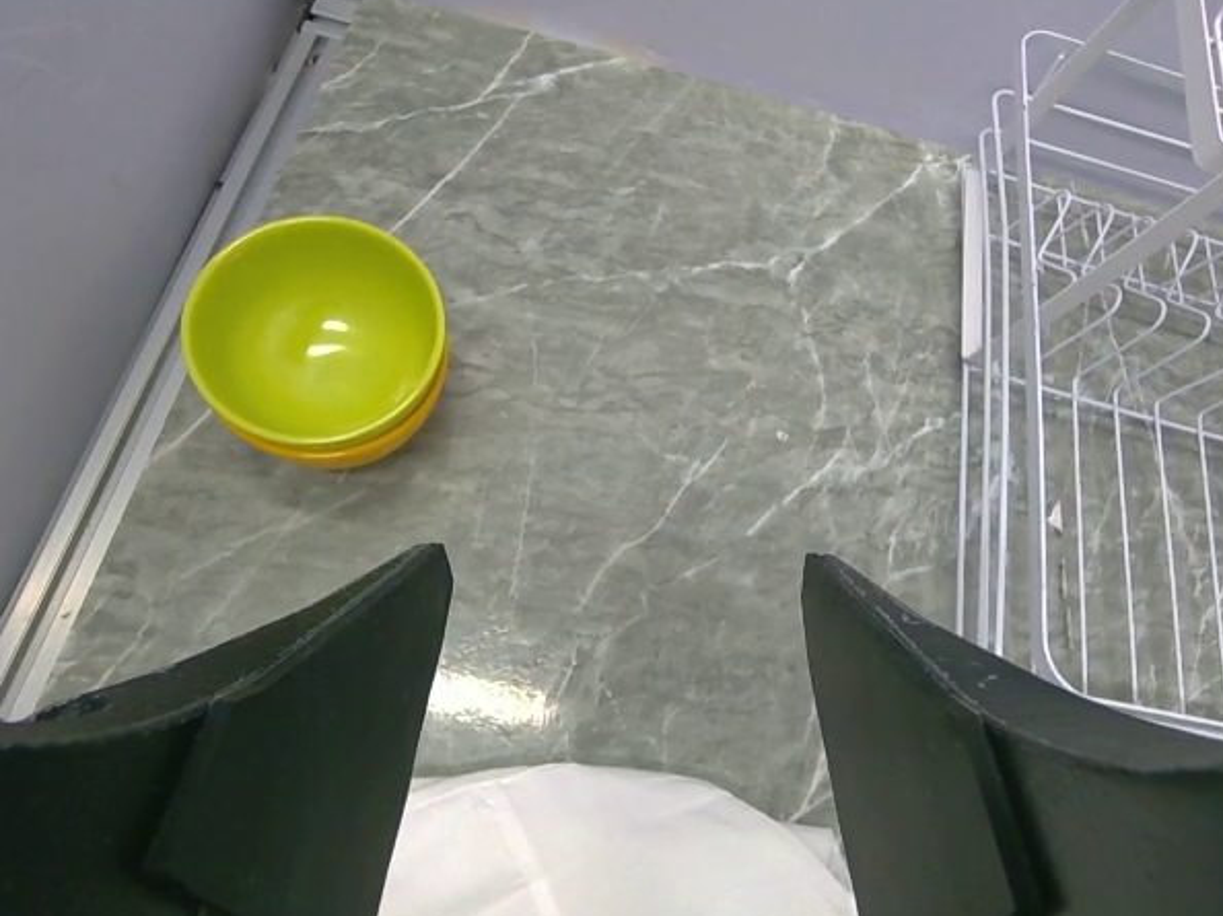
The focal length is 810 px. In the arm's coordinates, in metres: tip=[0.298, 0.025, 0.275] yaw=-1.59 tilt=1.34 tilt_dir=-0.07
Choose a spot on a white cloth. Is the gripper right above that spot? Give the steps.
White cloth: at (556, 863)
Going straight down, the gripper lands at: (534, 744)
Error right in the image ≈ 0.010 m
Error up in the image ≈ -0.051 m
Image right, in the arm's axes = (cos(yaw), sin(yaw)) = (cos(-1.59), sin(-1.59)) = (-0.019, -1.000)
Image up, in the arm's axes = (-sin(yaw), cos(yaw)) = (1.000, -0.019)
Move = error right * image right + error up * image up = 0.010 * (-0.019, -1.000) + (-0.051) * (1.000, -0.019) = (-0.051, -0.009) m
Target = tip + move = (0.298, 0.025) + (-0.051, -0.009) = (0.247, 0.016) m
Length of the move = sqrt((-0.051)^2 + (-0.009)^2) = 0.052 m
Lined up (within 0.02 m)? 0.052 >= 0.02, so no
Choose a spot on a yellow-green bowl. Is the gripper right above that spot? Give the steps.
Yellow-green bowl: at (313, 322)
Going straight down, the gripper lands at: (534, 744)
Error right in the image ≈ -0.127 m
Error up in the image ≈ 0.191 m
Image right, in the arm's axes = (cos(yaw), sin(yaw)) = (cos(-1.59), sin(-1.59)) = (-0.019, -1.000)
Image up, in the arm's axes = (-sin(yaw), cos(yaw)) = (1.000, -0.019)
Move = error right * image right + error up * image up = -0.127 * (-0.019, -1.000) + 0.191 * (1.000, -0.019) = (0.193, 0.123) m
Target = tip + move = (0.298, 0.025) + (0.193, 0.123) = (0.491, 0.148) m
Length of the move = sqrt(0.193^2 + 0.123^2) = 0.229 m
Lined up (within 0.02 m)? 0.229 >= 0.02, so no
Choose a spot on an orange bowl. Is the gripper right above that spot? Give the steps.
Orange bowl: at (377, 447)
Going straight down, the gripper lands at: (534, 744)
Error right in the image ≈ -0.084 m
Error up in the image ≈ 0.121 m
Image right, in the arm's axes = (cos(yaw), sin(yaw)) = (cos(-1.59), sin(-1.59)) = (-0.019, -1.000)
Image up, in the arm's axes = (-sin(yaw), cos(yaw)) = (1.000, -0.019)
Move = error right * image right + error up * image up = -0.084 * (-0.019, -1.000) + 0.121 * (1.000, -0.019) = (0.123, 0.082) m
Target = tip + move = (0.298, 0.025) + (0.123, 0.082) = (0.421, 0.107) m
Length of the move = sqrt(0.123^2 + 0.082^2) = 0.148 m
Lined up (within 0.02 m)? 0.148 >= 0.02, so no
